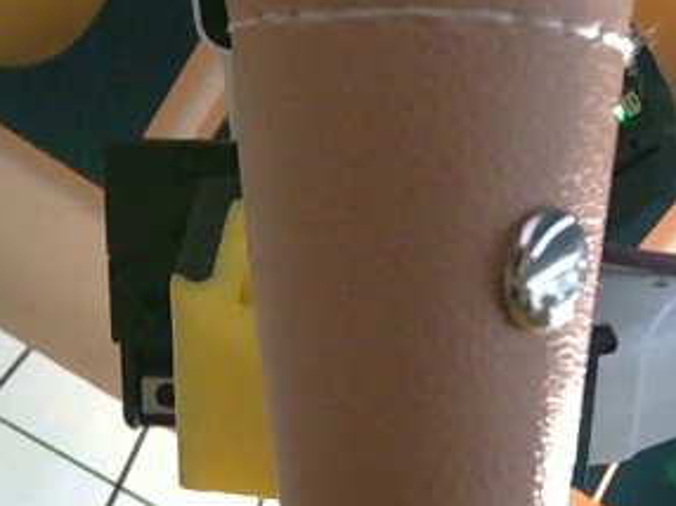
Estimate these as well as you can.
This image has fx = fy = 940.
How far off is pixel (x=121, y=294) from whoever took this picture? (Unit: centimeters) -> 19.8
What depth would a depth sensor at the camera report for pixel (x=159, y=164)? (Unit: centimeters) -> 19.0
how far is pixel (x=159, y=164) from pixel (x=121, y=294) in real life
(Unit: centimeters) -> 2.9
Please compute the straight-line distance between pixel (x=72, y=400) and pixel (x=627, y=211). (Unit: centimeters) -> 47.3
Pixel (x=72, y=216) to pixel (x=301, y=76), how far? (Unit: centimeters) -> 68.8
